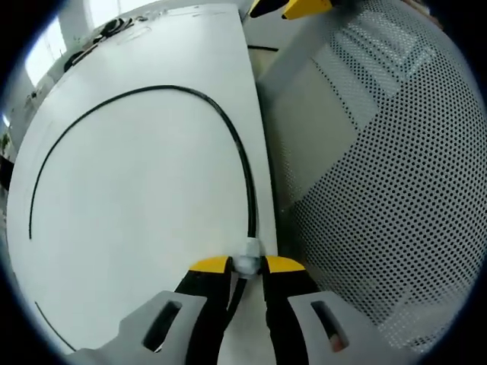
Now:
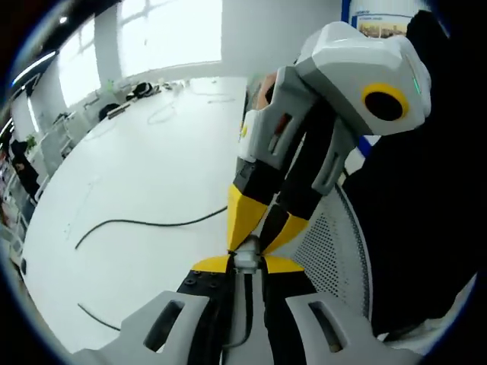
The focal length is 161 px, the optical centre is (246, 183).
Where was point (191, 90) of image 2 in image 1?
[169, 15]
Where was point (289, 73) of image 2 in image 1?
moved
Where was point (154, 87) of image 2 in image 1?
[126, 21]
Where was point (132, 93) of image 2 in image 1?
[100, 35]
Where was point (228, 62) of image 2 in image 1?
out of view
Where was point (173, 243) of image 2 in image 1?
[142, 162]
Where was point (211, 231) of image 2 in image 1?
[222, 124]
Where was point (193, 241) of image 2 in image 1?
[185, 148]
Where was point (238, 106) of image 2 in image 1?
[232, 15]
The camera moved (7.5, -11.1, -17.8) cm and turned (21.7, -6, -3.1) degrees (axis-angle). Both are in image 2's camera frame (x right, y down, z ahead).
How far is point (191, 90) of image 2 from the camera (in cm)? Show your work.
Same point in image 1: (169, 15)
Lens distortion: too large to triangulate
Estimated depth ≈ 111.9 cm
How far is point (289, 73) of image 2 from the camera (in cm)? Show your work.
Same point in image 1: it moved, so can't triangulate
Estimated depth ≈ 7.4 cm
